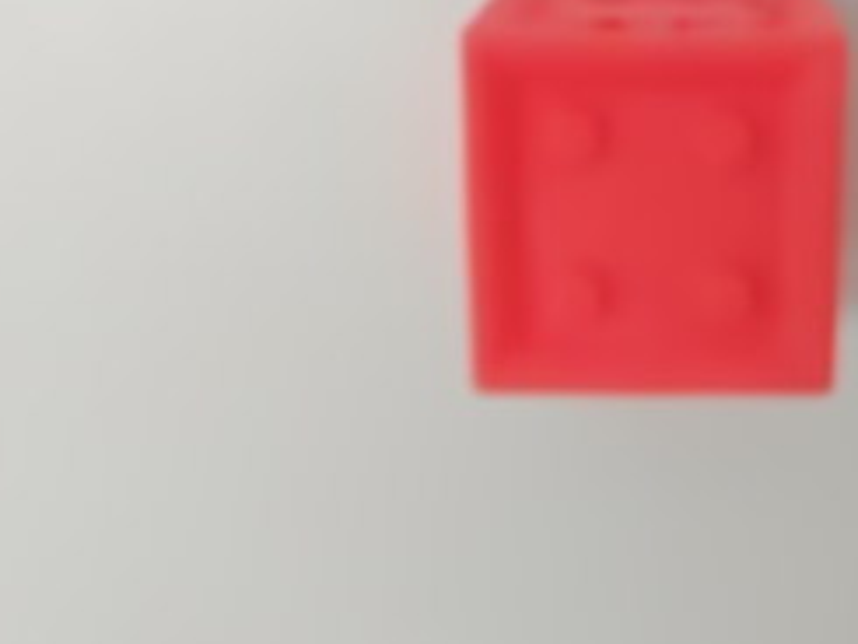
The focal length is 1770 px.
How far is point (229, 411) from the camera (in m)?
0.315
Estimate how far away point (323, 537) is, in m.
0.322
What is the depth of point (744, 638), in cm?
32.7
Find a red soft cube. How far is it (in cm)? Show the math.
Position in the image: (656, 131)
Edges: (471, 188), (838, 188)
Size in pixels = 838 - 471 = 367 px
Real size ~ 5.2 cm
Depth = focal length * real size / size in pixels = 1770 * 5.2 / 367 = 25.1 cm
